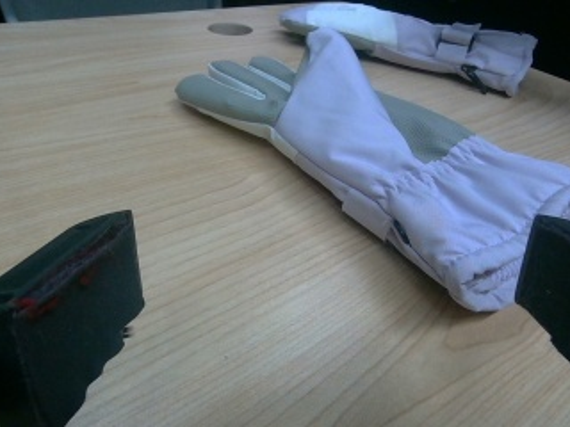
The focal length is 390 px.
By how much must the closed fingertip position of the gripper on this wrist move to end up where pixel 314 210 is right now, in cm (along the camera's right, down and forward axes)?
(0.3, -0.9, 8.7)

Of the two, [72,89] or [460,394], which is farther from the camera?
[72,89]

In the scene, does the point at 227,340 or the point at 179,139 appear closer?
the point at 227,340

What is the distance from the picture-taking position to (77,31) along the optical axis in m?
0.39

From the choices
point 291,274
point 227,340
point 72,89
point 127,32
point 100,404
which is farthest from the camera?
point 127,32

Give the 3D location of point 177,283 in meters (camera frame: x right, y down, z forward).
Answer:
(-0.043, 0.028, 0.157)

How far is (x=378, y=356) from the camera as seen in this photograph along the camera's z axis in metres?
0.14

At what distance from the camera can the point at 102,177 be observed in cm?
20.7

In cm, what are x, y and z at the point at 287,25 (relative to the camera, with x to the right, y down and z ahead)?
(0.3, -19.3, 39.5)

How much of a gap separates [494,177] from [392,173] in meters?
0.04

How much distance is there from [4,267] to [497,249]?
0.19 meters

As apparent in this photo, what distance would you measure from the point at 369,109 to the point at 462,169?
5.5cm

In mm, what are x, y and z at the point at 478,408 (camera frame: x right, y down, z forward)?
(65, 65, 127)

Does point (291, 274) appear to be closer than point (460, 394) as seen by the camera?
No

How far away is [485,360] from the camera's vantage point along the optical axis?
0.462 feet

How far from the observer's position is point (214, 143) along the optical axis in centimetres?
24.4

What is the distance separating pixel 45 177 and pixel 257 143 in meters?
0.12

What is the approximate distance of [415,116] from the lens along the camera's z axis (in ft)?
0.71

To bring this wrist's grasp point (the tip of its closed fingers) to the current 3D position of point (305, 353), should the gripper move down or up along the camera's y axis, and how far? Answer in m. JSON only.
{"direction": "down", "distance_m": 0.042}

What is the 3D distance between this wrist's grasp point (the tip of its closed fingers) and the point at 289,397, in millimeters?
54

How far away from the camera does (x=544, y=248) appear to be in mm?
79

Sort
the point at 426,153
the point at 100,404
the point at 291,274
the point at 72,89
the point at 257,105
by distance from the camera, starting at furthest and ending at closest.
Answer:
1. the point at 72,89
2. the point at 257,105
3. the point at 426,153
4. the point at 291,274
5. the point at 100,404

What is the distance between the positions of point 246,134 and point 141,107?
8.0 cm

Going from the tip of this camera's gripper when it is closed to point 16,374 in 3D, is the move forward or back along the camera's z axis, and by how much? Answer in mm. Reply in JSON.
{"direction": "back", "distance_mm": 58}

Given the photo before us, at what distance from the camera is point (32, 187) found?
19.6 cm

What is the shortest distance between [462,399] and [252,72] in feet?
0.76

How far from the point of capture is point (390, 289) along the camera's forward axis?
164mm
